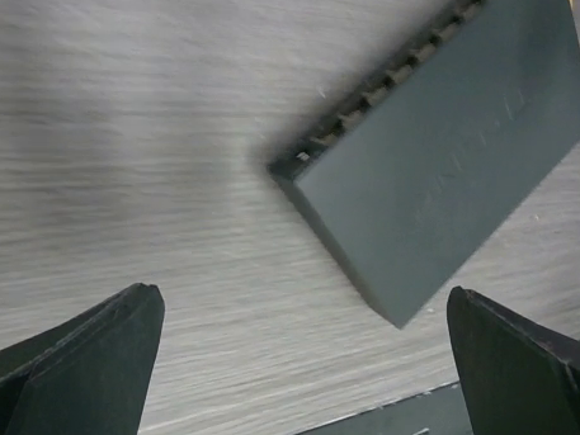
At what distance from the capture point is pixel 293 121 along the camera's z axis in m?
0.207

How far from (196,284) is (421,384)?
16.6 cm

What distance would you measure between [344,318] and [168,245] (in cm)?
10.1

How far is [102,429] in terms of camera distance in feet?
0.352

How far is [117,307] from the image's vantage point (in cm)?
12.4

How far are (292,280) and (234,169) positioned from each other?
0.198 ft

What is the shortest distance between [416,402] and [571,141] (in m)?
0.175

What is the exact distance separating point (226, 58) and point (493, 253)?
196 millimetres

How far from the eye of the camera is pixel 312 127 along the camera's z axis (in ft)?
0.695

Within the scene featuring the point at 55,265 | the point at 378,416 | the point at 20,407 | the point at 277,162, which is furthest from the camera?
the point at 378,416

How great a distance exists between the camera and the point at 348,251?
20.9cm

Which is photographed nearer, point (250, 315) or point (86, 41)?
point (86, 41)

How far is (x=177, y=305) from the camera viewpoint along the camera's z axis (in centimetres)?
20.6

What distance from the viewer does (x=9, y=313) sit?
176 mm

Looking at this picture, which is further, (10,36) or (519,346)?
(10,36)

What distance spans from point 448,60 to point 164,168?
12.2 centimetres

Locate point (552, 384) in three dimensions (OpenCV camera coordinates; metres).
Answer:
(0.045, 0.029, 0.082)

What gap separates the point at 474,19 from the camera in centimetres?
20.5

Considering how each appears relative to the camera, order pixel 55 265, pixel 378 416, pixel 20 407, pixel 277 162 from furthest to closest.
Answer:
pixel 378 416 → pixel 277 162 → pixel 55 265 → pixel 20 407

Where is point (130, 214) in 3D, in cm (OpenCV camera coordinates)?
(-5.9, -0.1, 18.7)

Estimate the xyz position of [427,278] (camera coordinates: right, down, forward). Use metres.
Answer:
(0.066, 0.029, 0.236)

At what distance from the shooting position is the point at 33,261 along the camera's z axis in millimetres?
176

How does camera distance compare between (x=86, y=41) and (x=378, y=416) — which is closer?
(x=86, y=41)
